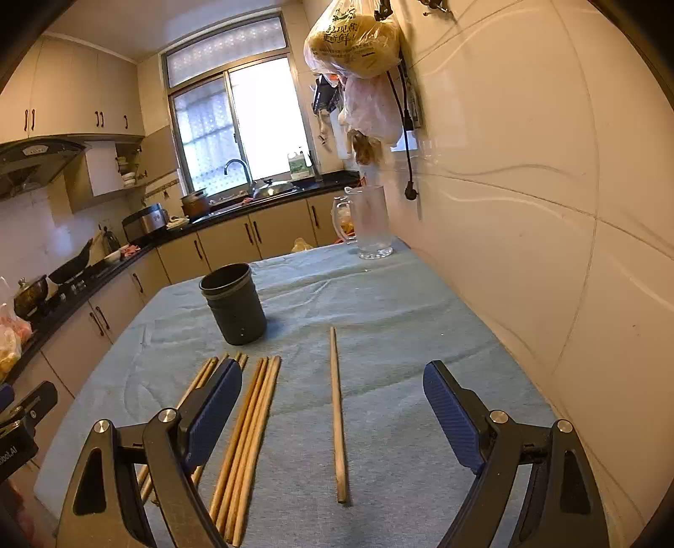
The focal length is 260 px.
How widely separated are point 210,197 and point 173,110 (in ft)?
3.162

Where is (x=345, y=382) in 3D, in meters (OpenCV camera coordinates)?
(0.014, 0.100, 0.272)

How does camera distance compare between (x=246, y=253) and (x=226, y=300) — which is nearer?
(x=226, y=300)

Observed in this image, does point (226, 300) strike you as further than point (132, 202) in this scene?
No

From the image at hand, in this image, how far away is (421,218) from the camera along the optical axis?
2.398ft

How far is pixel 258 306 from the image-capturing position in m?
0.377

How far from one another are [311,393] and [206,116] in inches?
95.02

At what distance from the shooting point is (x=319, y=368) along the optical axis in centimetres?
29.9

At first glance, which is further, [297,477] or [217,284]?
[217,284]

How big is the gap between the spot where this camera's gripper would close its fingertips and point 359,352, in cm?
18.8

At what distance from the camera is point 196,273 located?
159.8 cm

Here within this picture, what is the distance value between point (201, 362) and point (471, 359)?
0.366 metres

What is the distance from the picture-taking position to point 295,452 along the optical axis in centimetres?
20.3

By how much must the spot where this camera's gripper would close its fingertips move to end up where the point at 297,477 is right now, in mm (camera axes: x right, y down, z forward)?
(-31, 123, 49)

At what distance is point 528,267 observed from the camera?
0.327 m

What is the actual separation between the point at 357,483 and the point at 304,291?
1.175ft

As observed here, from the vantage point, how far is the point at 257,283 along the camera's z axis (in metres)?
0.558

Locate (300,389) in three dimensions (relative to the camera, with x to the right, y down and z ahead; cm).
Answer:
(-3.6, 11.0, 27.4)

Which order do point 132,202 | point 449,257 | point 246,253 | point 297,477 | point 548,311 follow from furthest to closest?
point 132,202, point 246,253, point 449,257, point 548,311, point 297,477

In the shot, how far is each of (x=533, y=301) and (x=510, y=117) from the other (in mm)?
294

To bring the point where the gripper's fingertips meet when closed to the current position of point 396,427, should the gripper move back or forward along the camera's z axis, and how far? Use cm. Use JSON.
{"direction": "forward", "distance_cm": 7.8}

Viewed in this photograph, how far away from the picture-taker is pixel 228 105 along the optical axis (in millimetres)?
1661

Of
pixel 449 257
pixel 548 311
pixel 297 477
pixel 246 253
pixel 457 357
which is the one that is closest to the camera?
pixel 297 477

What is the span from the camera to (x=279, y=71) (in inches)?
61.33

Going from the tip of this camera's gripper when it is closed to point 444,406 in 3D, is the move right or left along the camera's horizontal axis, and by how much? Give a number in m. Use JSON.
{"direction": "right", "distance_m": 0.044}

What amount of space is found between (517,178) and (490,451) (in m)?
0.403

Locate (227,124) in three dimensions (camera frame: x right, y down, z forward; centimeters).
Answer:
(-89.8, -141.9, 175.0)
